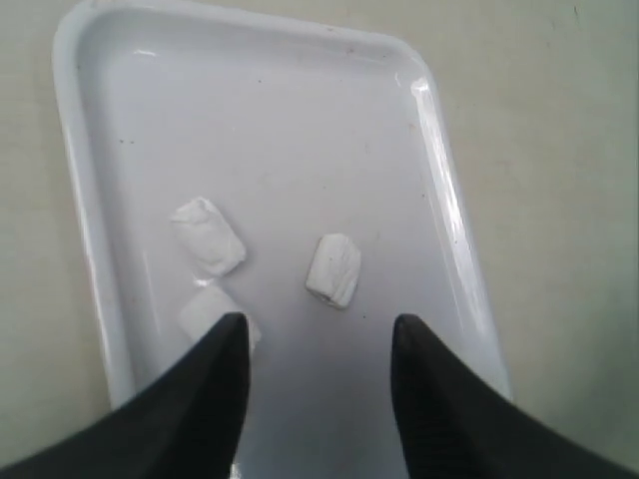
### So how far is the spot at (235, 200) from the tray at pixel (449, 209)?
about 130 millimetres

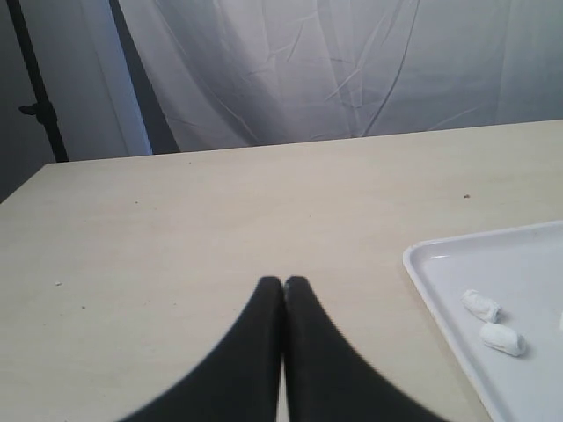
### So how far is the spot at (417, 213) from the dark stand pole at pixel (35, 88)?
about 625 millimetres

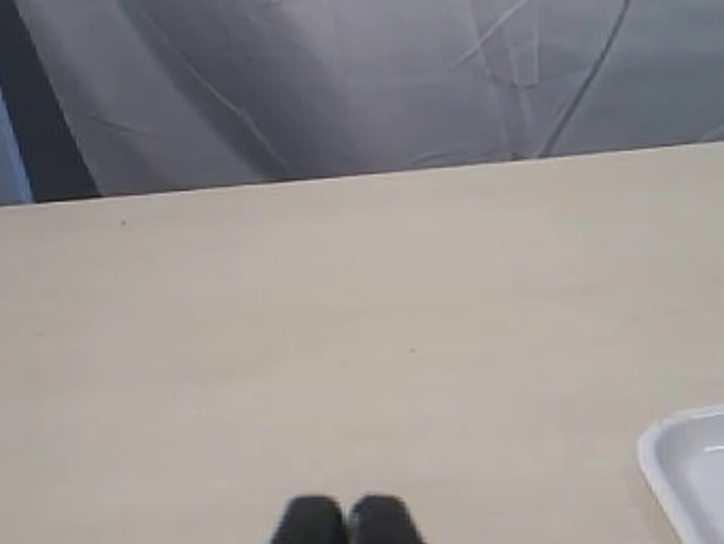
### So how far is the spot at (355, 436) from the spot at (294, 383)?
about 51 millimetres

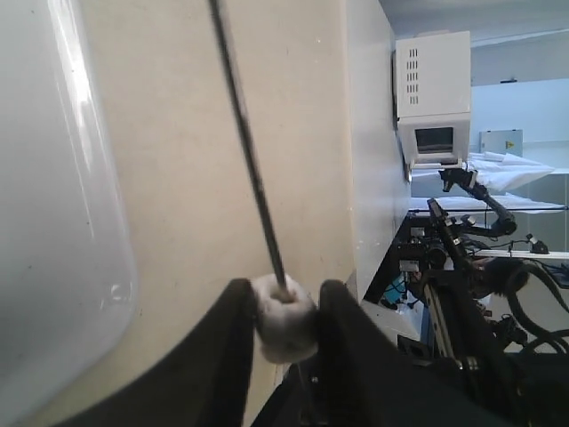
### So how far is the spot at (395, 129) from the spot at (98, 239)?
about 1493 millimetres

